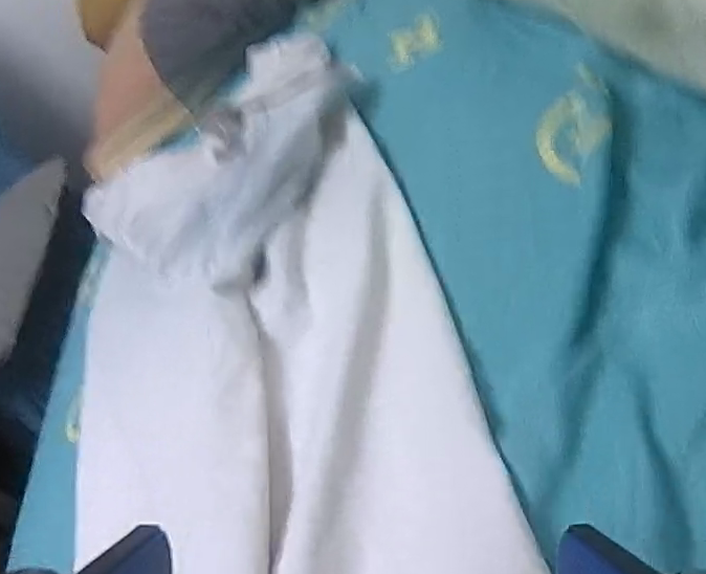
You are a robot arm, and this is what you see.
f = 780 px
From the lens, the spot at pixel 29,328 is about 1036 mm away.
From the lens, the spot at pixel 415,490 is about 270 mm away.
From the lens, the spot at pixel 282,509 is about 306 mm away.
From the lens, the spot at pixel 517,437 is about 264 mm away.
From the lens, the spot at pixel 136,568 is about 111 mm away.
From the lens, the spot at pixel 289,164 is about 469 mm away.
